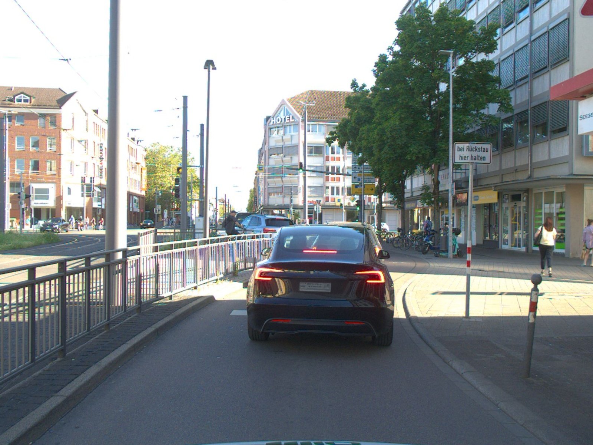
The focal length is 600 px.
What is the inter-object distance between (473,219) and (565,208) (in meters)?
12.1

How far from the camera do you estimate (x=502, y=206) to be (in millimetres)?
33123

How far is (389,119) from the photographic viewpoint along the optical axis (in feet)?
101

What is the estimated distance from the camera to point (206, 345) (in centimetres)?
741

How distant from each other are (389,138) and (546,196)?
7.86 metres

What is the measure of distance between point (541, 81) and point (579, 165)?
5.01 meters

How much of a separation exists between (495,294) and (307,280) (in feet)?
22.8

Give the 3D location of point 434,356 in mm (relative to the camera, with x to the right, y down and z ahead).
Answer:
(1596, 1480, 6995)

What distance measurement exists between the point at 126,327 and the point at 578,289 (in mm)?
10839

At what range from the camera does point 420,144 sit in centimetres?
2814

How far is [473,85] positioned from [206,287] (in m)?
20.5

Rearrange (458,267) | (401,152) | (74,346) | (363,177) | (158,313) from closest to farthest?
(74,346) → (158,313) → (458,267) → (401,152) → (363,177)

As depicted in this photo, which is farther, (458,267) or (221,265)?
(458,267)

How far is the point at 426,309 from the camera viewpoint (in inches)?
411

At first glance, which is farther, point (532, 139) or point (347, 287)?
point (532, 139)

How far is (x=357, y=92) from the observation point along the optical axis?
145 feet

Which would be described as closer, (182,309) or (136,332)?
(136,332)

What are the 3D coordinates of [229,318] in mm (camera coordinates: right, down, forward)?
(-1034, 1411, 9248)

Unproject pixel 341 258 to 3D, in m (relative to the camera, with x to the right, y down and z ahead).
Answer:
(0.52, 0.39, 6.88)

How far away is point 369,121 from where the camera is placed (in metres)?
37.2

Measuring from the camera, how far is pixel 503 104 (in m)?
27.8

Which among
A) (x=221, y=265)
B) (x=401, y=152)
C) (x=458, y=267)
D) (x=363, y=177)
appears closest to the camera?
(x=221, y=265)

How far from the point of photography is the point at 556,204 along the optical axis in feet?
89.8
